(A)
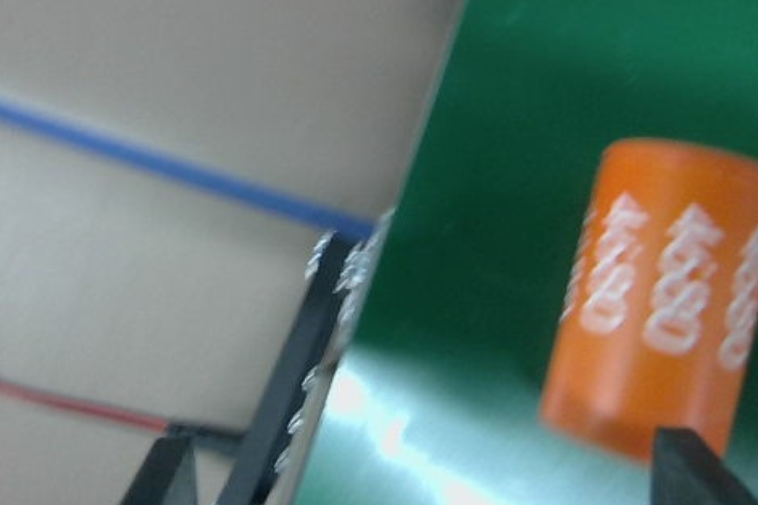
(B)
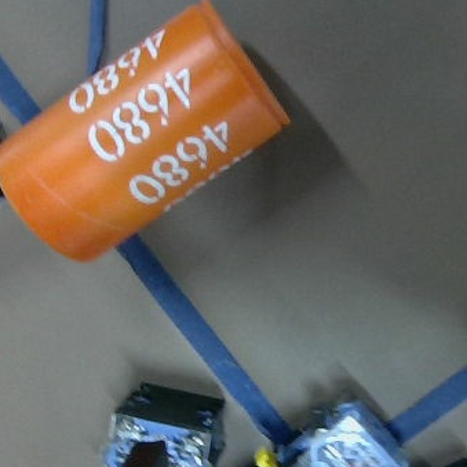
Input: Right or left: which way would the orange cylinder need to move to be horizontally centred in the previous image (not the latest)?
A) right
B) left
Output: B)
